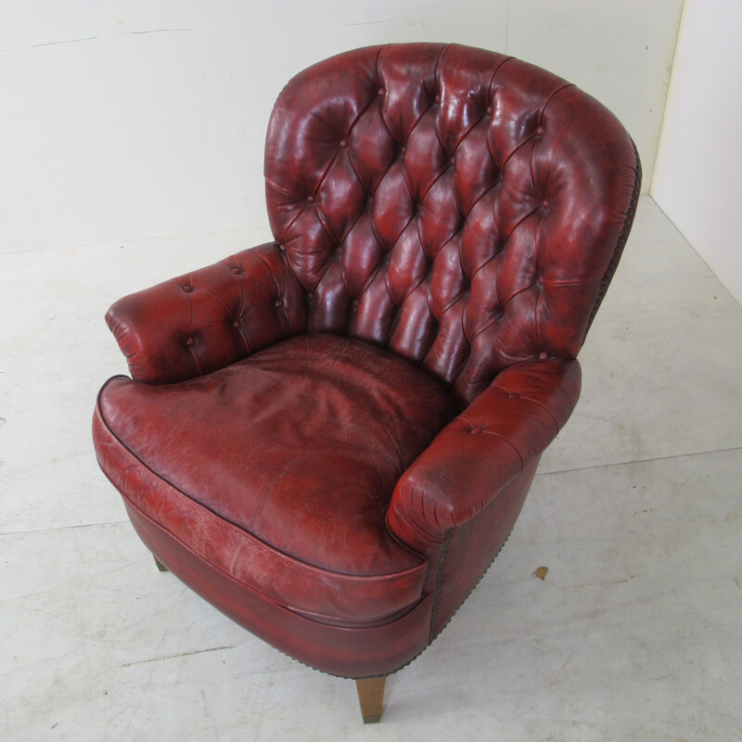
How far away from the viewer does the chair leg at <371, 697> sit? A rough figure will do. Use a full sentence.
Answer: Looking through the camera, the chair leg at <371, 697> is about 6ft away.
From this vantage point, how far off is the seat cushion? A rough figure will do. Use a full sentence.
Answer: From the viewpoint of this photo, the seat cushion is 6ft away.
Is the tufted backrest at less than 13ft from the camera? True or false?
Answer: true
